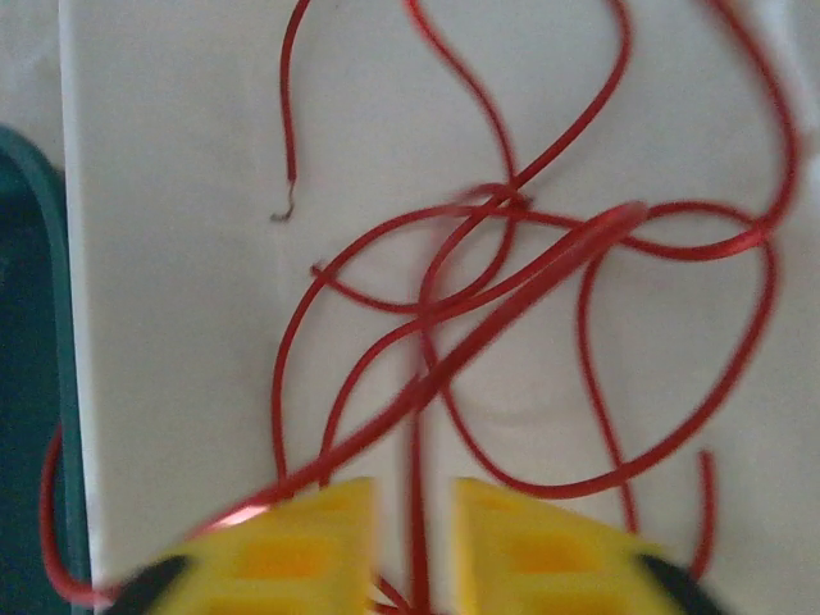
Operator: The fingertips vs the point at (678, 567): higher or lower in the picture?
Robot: The fingertips are higher in the picture.
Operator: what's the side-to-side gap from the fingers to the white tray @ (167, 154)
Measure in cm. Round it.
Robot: Around 7 centimeters to the left.
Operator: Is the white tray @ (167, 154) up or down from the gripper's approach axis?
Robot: You'd move up.
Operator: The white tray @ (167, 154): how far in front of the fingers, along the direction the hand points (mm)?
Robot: 82 millimeters forward.
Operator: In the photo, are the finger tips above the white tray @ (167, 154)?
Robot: No.
